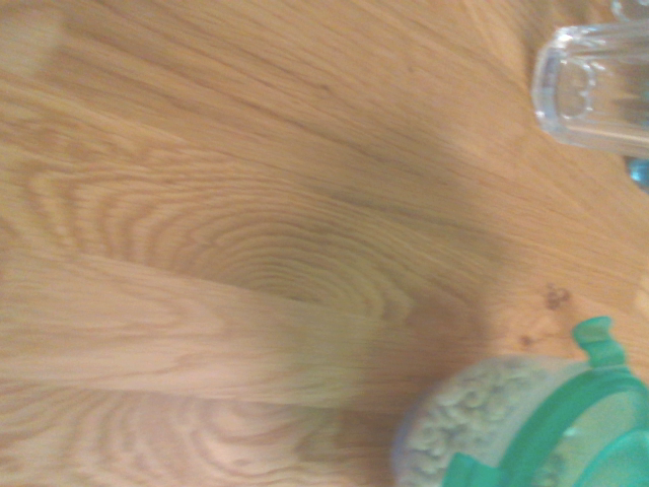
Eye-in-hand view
Looking at this photo, what's the depth of the surface at (x=169, y=448) (centimeters)?
25.5
The surface at (x=235, y=310) vs the surface at (x=477, y=72), which is nearer the lens?
surface at (x=235, y=310)
What is the depth separation between the surface at (x=51, y=165) and the surface at (x=229, y=206), the farther of the two (centimeters)?
4.2
how far away is the surface at (x=483, y=23) from the camera in this shot
(Unit: centimeters)
30.8
does the surface at (x=14, y=363) sit further than 12cm away from the lens
yes
how far apart the surface at (x=483, y=23) and the surface at (x=235, y=310)
(Unit: centimeters)
18.7
